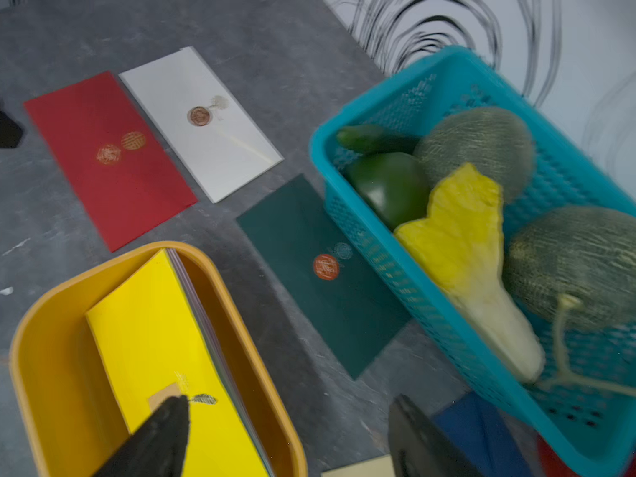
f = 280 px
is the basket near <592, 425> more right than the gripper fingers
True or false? True.
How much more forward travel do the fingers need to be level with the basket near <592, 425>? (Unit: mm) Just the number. 89
